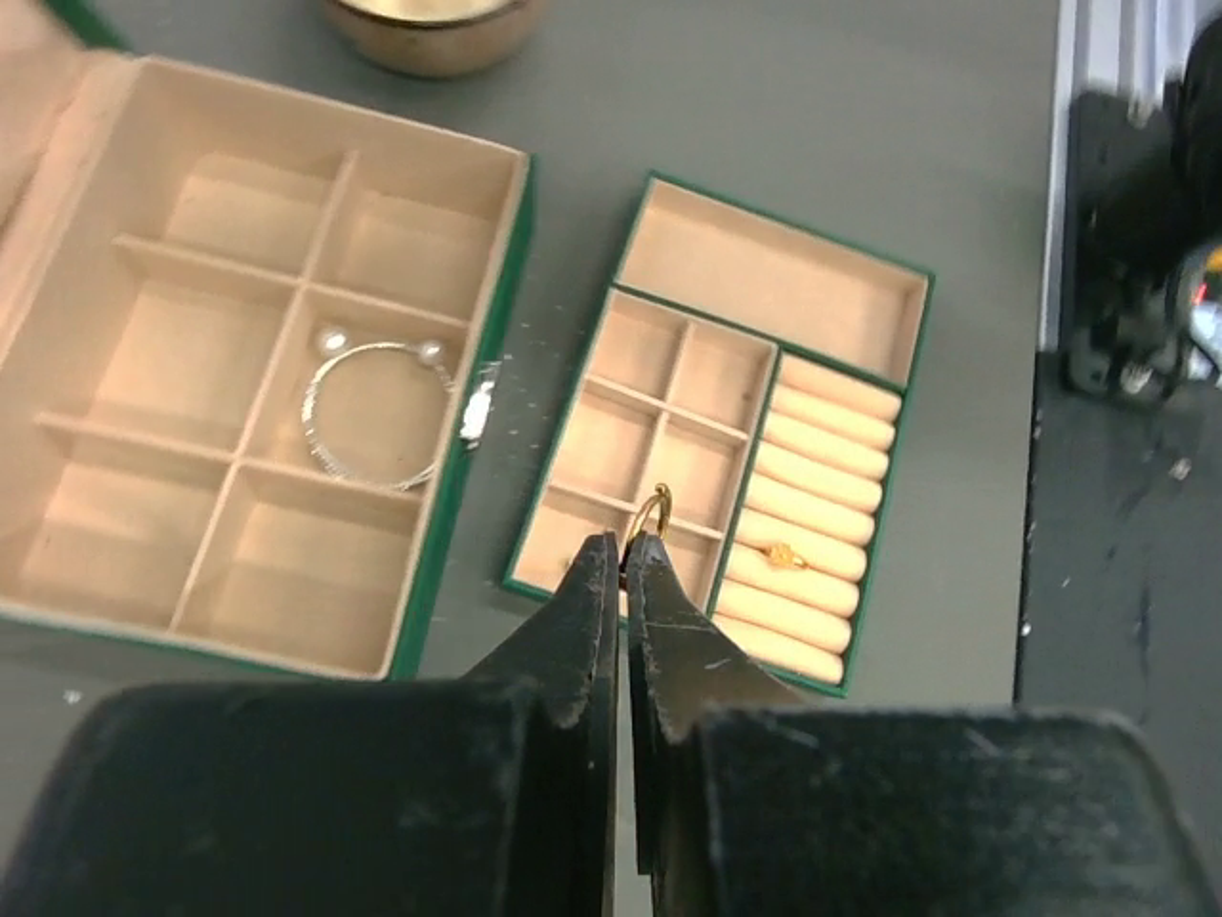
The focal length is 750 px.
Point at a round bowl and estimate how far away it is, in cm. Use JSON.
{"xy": [434, 48], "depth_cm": 34.1}
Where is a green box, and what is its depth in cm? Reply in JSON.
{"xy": [753, 348], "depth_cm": 35.8}
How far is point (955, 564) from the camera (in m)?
0.362
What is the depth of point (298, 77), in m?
0.383
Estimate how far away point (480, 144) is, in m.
0.314
